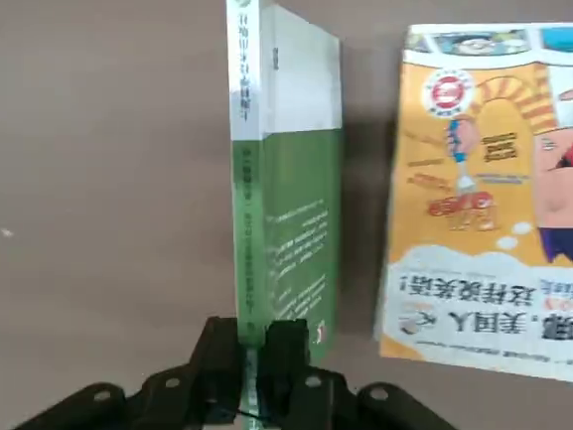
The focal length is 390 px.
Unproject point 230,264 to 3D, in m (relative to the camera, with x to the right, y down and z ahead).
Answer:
(-0.050, 0.045, 0.347)

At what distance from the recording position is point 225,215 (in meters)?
0.334

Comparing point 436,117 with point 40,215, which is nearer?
point 436,117

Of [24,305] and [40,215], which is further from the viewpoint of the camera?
[24,305]

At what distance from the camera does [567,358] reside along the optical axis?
271 mm

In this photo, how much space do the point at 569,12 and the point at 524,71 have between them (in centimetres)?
5.0

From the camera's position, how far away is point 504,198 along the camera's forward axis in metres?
0.251

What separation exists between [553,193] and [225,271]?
25.6cm

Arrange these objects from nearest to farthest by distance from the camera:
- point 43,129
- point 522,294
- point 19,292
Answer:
point 522,294 → point 43,129 → point 19,292

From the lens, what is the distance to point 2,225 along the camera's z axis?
0.406 metres

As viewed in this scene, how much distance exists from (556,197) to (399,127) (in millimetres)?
107

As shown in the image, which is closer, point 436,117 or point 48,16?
point 436,117

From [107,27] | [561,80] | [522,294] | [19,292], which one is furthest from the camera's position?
[19,292]

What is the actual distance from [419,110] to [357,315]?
174 millimetres

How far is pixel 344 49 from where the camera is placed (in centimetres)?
27.2

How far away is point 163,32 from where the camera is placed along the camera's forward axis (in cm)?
30.3

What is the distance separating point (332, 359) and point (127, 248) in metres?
0.222

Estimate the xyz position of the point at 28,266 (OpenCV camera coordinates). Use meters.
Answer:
(-0.285, 0.057, 0.415)

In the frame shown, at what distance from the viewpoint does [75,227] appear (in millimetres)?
380

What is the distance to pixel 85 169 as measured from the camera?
0.357 meters

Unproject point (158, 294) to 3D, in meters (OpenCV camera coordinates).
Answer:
(-0.128, 0.079, 0.379)

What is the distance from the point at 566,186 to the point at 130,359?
426 millimetres

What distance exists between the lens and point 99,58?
0.321 m
